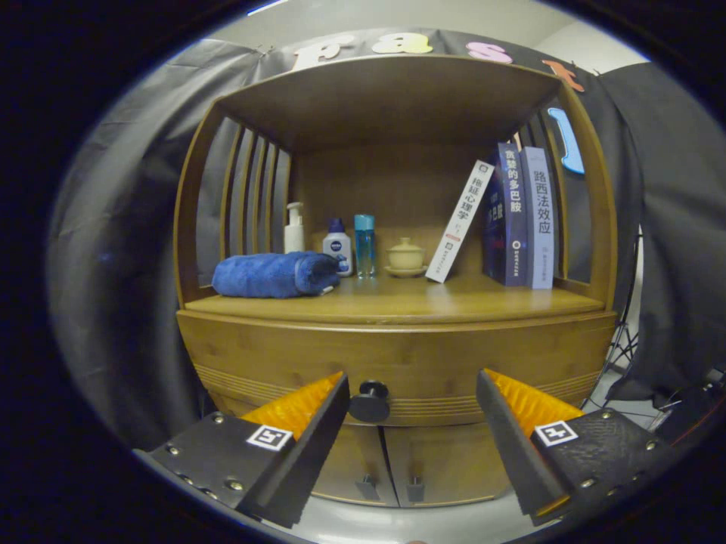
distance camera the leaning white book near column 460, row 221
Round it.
roughly 38 centimeters
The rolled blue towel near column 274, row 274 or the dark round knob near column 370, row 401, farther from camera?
the rolled blue towel
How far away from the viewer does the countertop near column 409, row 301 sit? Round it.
roughly 29 centimeters
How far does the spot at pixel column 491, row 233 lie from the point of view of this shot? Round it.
roughly 42 centimeters
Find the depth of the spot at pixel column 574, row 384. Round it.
roughly 18 centimeters
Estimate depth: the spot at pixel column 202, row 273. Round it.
roughly 63 centimeters
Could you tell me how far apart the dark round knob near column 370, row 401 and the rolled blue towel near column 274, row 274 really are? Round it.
roughly 21 centimeters
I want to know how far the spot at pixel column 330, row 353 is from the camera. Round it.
roughly 23 centimeters
